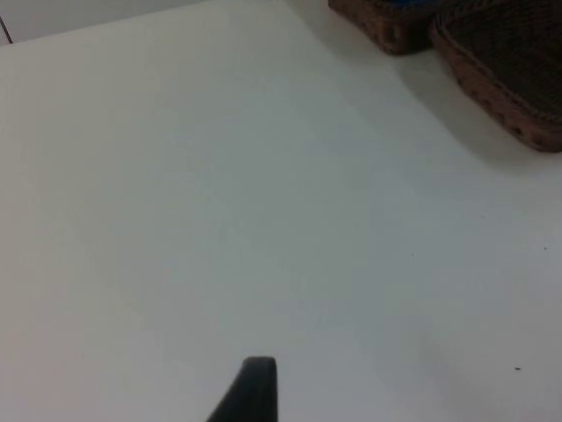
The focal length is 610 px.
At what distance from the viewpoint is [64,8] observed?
27.68 inches

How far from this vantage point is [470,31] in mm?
601

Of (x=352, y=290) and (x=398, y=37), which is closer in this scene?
(x=352, y=290)

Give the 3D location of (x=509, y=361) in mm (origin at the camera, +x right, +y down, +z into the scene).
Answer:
(159, 105, 421)

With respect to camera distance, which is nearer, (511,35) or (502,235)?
(502,235)

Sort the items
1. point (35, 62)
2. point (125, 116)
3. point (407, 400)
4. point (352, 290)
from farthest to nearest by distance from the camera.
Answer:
point (35, 62), point (125, 116), point (352, 290), point (407, 400)

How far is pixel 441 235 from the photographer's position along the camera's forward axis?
19.59 inches

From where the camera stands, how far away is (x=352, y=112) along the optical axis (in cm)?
60.5

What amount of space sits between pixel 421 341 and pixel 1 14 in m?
0.57

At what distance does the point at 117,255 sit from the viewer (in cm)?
50.5

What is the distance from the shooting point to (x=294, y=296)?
0.47 metres

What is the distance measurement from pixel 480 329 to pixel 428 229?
97mm

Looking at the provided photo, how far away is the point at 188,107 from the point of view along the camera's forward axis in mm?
626

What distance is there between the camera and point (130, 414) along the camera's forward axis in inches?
16.27

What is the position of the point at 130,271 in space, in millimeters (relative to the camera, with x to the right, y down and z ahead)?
(-121, 49, 493)

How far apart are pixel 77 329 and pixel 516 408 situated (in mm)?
317

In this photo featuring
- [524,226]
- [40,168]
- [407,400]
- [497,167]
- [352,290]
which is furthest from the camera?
[40,168]

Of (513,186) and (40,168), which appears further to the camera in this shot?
(40,168)

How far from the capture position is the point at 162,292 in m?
0.48

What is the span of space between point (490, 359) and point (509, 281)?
0.234ft

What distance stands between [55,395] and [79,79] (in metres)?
0.36

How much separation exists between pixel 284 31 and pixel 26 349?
441 mm

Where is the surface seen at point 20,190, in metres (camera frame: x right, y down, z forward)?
(-0.236, -0.019, 0.562)
